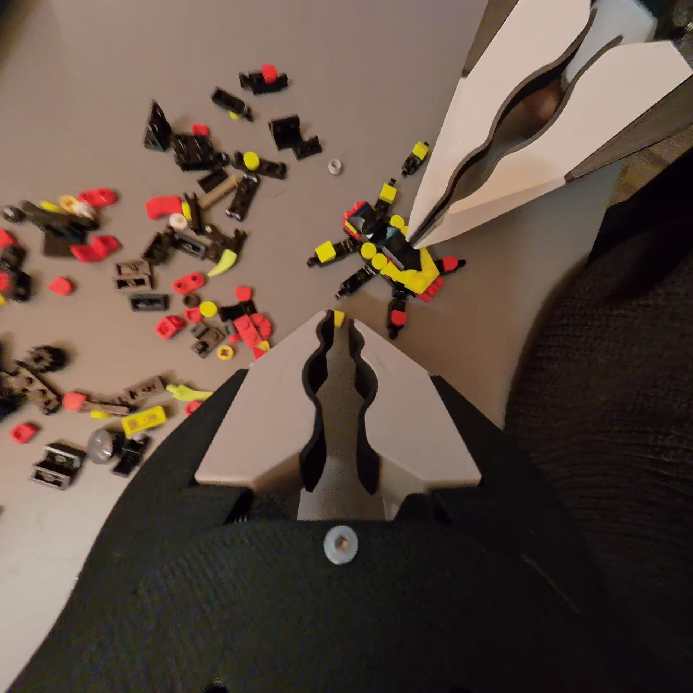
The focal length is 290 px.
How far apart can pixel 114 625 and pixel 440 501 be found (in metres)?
0.057

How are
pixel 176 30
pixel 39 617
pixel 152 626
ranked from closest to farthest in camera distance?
pixel 152 626 < pixel 39 617 < pixel 176 30

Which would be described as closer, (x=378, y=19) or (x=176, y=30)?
(x=176, y=30)

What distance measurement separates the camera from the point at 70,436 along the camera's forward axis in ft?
0.453

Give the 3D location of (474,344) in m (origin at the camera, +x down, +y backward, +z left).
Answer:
(-0.001, -0.181, -0.080)

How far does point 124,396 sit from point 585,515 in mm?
240

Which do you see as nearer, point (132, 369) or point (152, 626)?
point (152, 626)

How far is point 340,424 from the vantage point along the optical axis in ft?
0.530

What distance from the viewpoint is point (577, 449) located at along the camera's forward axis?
0.155 meters

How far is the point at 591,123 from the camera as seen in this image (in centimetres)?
10.6

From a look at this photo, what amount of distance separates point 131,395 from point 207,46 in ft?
0.661

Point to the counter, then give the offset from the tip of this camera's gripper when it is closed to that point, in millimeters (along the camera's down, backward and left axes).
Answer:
(375, 75), offset (-160, -34, -18)

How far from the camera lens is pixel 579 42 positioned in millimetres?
101

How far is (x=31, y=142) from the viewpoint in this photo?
14.7 centimetres

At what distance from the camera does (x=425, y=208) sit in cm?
13.7

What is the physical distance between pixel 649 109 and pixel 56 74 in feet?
0.883

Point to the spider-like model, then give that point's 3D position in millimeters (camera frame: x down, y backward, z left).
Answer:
(390, 255), at (-48, -154, -23)

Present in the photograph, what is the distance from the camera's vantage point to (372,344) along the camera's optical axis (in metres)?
0.110

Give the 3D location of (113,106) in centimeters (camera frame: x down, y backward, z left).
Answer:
(-12.9, -15.6, 12.5)
